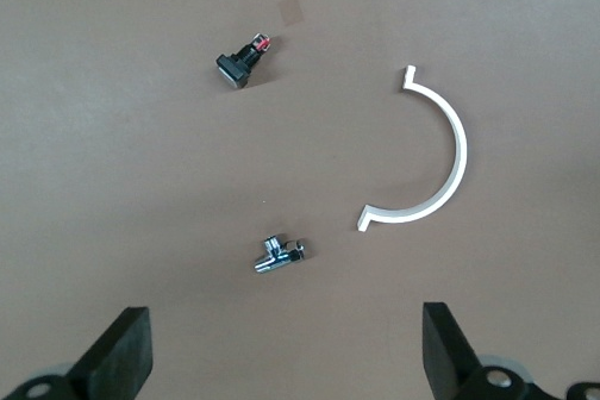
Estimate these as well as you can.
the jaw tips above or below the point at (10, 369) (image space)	above
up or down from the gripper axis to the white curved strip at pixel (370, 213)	down
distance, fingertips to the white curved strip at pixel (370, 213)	14.6 inches
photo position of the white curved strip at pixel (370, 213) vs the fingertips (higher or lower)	higher
